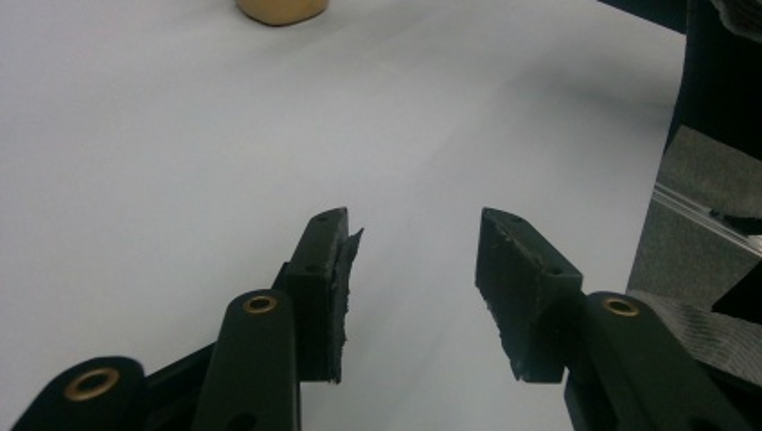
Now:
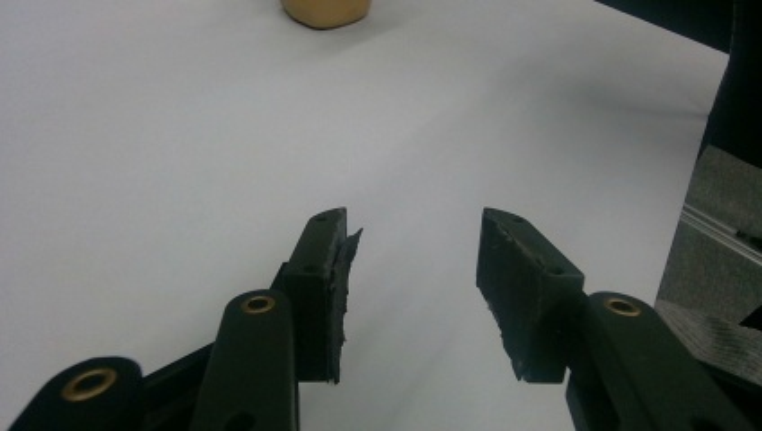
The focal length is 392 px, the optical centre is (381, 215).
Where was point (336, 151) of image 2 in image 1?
[294, 156]
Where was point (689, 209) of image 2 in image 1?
[664, 190]
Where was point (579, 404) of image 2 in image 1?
on the gripper
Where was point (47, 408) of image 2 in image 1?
on the gripper
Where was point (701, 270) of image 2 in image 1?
[678, 250]
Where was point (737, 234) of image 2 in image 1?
[711, 213]
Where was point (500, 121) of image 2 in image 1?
[466, 116]
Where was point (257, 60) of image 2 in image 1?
[210, 61]
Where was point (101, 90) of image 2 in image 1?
[36, 100]
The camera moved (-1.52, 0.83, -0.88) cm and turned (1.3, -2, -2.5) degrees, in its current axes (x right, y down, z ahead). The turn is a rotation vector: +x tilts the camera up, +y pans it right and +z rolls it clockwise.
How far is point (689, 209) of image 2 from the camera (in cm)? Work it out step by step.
Same point in image 1: (664, 190)
Lens distortion: small
Without the rotation = (664, 190) rotated by (-1.3, 2, 2.5) degrees = (686, 211)
Shift in x = 686 - 689 = -3 px, too small to triangulate
Depth ≈ 121.0 cm
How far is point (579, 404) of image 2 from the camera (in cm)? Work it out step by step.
Same point in image 1: it moves with the camera, so can't triangulate
Depth ≈ 6.8 cm
